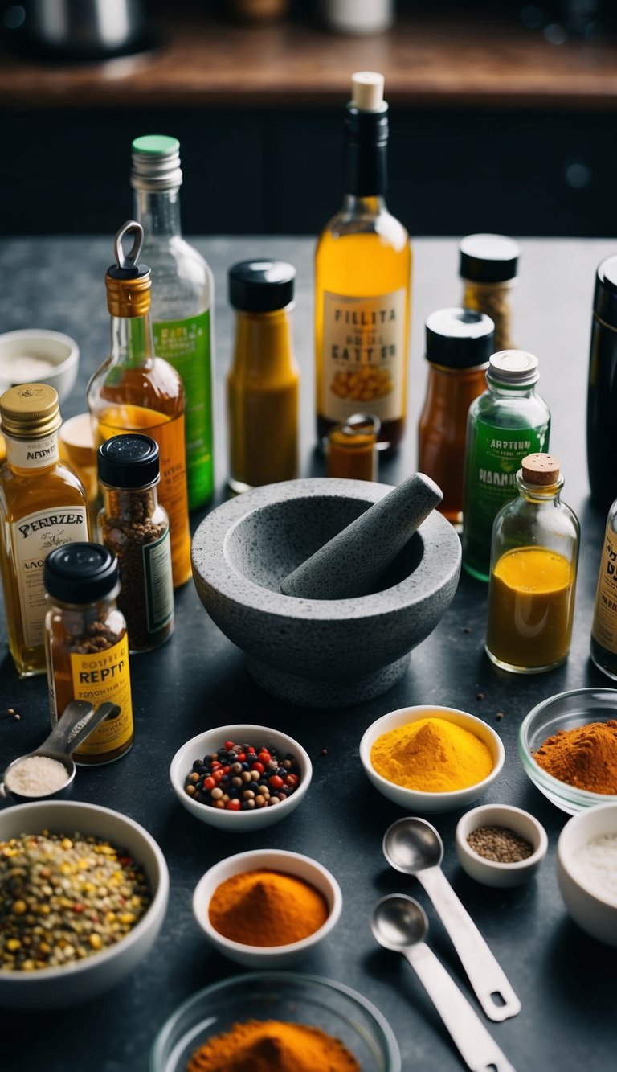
Q: How wide does the granite mortar and pestle located at (x=327, y=582) measure?
Options: 16 cm | 7 cm | 75 cm | 34 cm
A: 16 cm
Q: How wide does the small bottle with orange liquid located at (x=143, y=390) measure?
Options: 6 cm | 10 cm
A: 6 cm
Q: How wide does the clear glass bottle located at (x=363, y=283) measure?
Options: 6 cm | 9 cm | 13 cm | 5 cm
A: 6 cm
Q: What is the distance between the camera and the bottle with green cap located at (x=179, y=298)?
Options: 124 cm | 58 cm
A: 124 cm
Q: Next: the granite mortar and pestle located at (x=327, y=582) or the clear glass bottle located at (x=363, y=283), which is closer to the camera?
Options: the clear glass bottle | the granite mortar and pestle
A: the granite mortar and pestle
Q: What's the camera's distance to the small bottle with orange liquid located at (x=143, y=390)?
Options: 38 cm | 67 cm | 205 cm | 117 cm
A: 117 cm
Q: Looking at this picture, how long is the clear glass bottle located at (x=363, y=283)?
Options: 18 cm | 36 cm | 52 cm | 25 cm
A: 25 cm
